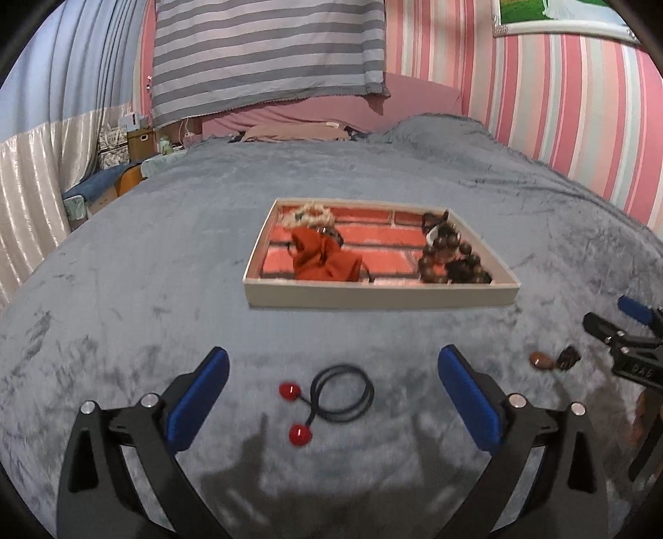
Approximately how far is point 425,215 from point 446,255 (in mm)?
120

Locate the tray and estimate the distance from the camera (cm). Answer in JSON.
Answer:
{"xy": [381, 297], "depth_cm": 25.2}

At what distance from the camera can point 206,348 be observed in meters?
0.209

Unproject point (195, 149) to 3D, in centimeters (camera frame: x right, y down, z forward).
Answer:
(-74.5, -66.6, 113.4)

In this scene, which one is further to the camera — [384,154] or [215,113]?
[215,113]

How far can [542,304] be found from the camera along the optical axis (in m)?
0.273

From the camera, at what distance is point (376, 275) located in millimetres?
319

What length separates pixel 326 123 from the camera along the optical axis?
5.079ft

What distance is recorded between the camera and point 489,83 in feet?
3.879

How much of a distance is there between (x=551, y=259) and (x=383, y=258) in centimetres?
34.9

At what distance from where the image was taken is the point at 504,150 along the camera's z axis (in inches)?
42.59

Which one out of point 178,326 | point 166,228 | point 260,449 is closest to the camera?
point 260,449

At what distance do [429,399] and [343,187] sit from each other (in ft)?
1.745

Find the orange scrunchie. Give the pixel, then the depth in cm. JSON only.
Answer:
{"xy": [323, 258], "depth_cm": 27.7}

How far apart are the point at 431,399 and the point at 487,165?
0.872m

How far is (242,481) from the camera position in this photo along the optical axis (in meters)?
0.118

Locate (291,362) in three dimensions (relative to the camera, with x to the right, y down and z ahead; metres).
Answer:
(-0.035, 0.077, 0.206)

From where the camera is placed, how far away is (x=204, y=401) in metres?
0.078

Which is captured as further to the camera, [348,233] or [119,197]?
[119,197]
